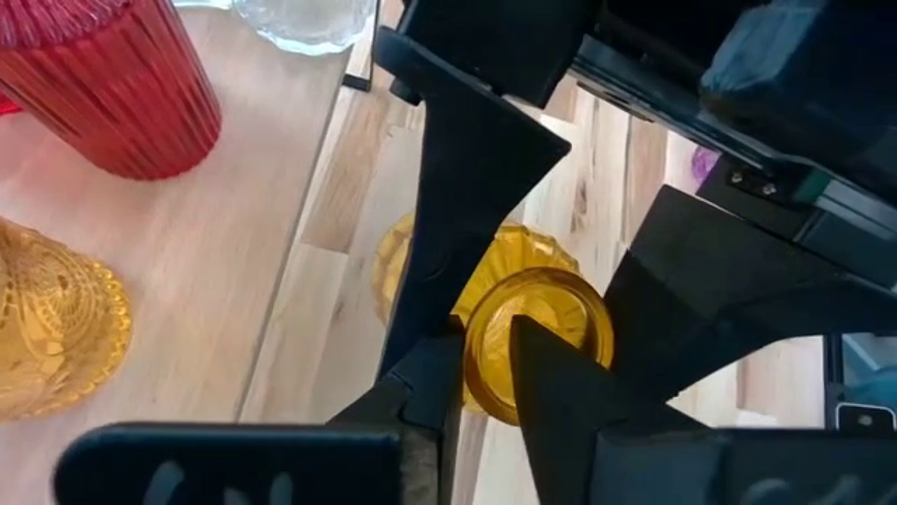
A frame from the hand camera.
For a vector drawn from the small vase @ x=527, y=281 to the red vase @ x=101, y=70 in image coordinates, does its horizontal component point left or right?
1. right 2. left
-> 2
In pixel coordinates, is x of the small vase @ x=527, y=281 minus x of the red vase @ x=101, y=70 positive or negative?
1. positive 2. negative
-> 1
